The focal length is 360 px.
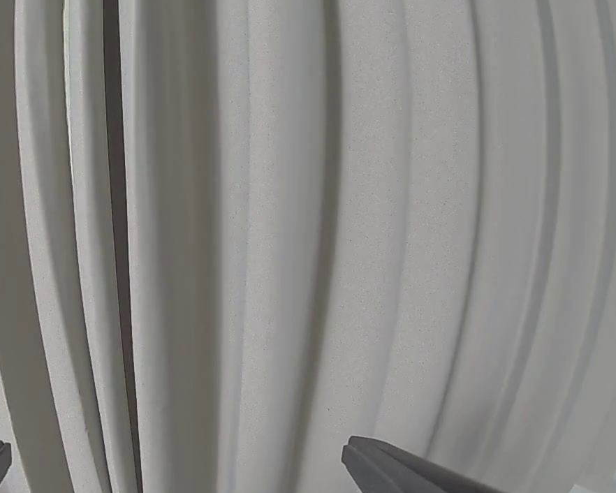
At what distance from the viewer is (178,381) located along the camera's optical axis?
0.427 m

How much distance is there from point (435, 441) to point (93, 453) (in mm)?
550

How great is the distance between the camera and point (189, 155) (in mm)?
410

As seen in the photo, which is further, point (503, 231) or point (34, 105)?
point (503, 231)

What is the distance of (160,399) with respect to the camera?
1.299 ft

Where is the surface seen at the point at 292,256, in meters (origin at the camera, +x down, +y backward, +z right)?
(0.012, -0.465, -0.019)

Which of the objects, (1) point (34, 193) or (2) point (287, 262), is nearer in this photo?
(1) point (34, 193)

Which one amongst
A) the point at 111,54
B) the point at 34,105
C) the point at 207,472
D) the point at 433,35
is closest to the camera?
the point at 34,105

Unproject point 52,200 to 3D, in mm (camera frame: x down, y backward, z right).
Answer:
(-53, -311, -260)

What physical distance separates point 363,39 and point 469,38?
0.449ft

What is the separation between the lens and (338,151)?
499 mm

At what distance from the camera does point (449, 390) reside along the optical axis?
57.6cm

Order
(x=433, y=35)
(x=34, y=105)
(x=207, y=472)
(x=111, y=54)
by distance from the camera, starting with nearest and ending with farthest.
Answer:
(x=34, y=105), (x=111, y=54), (x=433, y=35), (x=207, y=472)

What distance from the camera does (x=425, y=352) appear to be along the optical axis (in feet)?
1.709

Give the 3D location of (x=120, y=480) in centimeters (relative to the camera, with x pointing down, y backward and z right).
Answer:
(32.6, -39.0, -23.4)

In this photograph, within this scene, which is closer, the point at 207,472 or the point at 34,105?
the point at 34,105

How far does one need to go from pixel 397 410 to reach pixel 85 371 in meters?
0.456

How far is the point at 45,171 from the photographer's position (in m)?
0.300

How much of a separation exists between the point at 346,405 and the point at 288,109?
44.0 cm

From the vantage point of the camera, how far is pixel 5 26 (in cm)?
28.3

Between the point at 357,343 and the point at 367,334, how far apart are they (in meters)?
0.020

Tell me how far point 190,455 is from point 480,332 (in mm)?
481

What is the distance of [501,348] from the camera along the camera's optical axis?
0.571 meters
